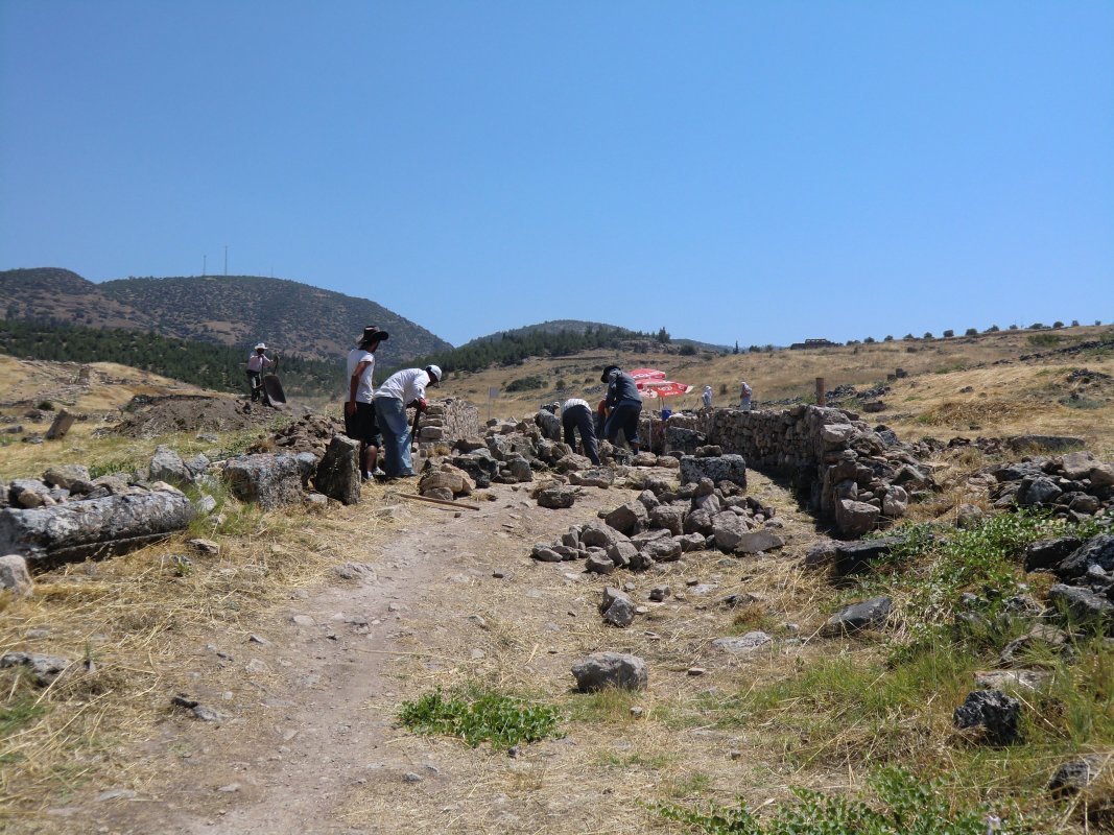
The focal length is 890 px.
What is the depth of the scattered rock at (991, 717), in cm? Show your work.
Edges: (952, 717), (1020, 717)
True size ≈ 27.2 cm
Apparent size = 1020 - 952 = 68 px
Depth = focal length · true size / apparent size = 890 · 27.2 / 68 = 356.0 cm
